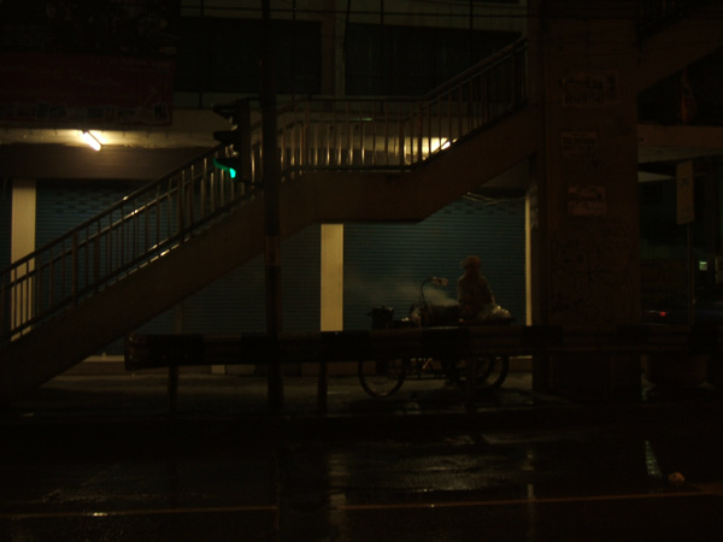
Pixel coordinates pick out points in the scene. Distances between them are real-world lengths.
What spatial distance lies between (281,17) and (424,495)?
10463 mm

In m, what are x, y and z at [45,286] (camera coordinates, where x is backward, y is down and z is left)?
(-12.91, 0.27, 5.69)

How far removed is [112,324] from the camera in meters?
9.69

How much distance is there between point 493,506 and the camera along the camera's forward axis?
5582mm

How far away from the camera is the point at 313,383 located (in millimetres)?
12383

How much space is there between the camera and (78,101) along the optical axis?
1141 cm

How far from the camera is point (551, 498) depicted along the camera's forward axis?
5.81 meters

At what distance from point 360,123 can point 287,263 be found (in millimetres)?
4061

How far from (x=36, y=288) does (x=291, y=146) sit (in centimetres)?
410

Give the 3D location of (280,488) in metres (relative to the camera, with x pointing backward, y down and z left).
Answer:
(-6.24, 1.89, 0.71)

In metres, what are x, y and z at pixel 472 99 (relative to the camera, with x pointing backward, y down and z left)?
(-11.49, -2.75, -1.78)

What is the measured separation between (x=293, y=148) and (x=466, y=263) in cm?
313

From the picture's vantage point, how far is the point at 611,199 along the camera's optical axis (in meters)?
10.6

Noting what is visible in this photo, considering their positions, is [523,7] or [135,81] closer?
[135,81]

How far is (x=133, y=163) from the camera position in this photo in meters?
13.1

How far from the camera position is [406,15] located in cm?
1379

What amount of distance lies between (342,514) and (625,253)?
22.5 ft

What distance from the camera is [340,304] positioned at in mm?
13516

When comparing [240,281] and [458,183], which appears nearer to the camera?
[458,183]

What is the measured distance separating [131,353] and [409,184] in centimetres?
444
